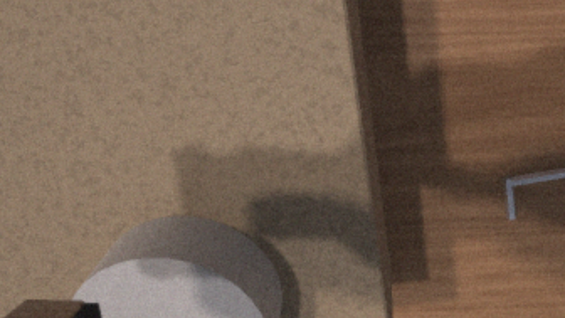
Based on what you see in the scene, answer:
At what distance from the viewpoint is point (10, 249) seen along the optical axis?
17.1 cm

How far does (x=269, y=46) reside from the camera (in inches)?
5.41

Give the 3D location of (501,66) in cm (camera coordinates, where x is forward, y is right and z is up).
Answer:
(18.6, 7.3, 3.1)

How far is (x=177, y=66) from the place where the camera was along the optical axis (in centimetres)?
14.3

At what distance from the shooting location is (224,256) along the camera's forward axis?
0.148 metres

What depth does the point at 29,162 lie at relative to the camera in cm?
15.9

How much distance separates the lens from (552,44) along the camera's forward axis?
0.590 feet

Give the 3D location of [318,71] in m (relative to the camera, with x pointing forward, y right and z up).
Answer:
(0.138, 0.009, 0.021)

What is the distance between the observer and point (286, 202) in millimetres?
154

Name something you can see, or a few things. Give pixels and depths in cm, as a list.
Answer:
- cap (185, 315): 14.7 cm
- box (152, 132): 15.1 cm
- hex key (552, 175): 19.5 cm

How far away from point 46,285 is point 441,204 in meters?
0.129

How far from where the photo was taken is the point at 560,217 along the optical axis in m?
0.205

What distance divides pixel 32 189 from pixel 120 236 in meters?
0.024
